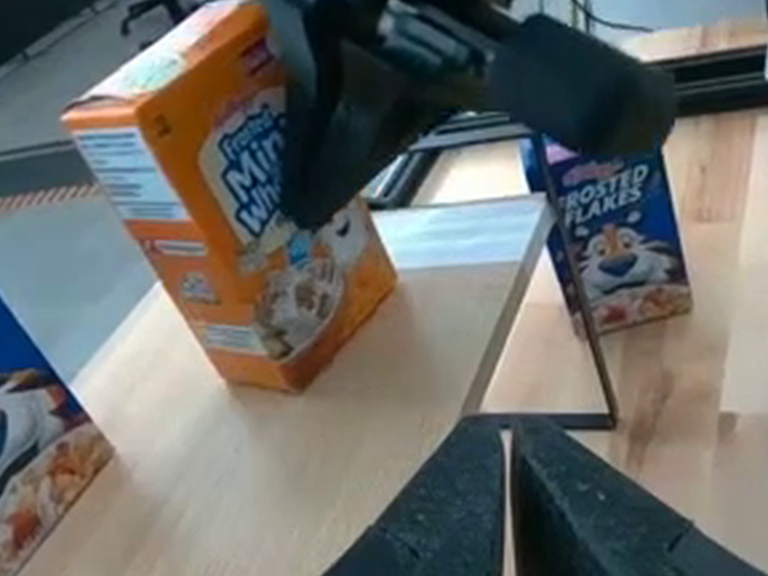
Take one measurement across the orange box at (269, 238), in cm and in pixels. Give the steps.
Actual size ≈ 12.6 cm
Endpoints: (148, 48), (339, 347)
Size in the image = √((339 − 148)² + (347 − 48)²) = 355 px
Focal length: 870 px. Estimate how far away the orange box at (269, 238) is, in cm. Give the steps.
Distance = focal length × actual size ÷ size in the image = 870 × 12.6 ÷ 355 = 30.9 cm
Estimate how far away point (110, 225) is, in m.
3.020
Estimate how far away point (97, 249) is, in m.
2.893
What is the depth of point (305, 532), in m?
0.267
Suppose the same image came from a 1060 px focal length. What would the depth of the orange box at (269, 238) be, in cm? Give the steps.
Distance = focal length × actual size ÷ size in the image = 1060 × 12.6 ÷ 355 = 37.6 cm
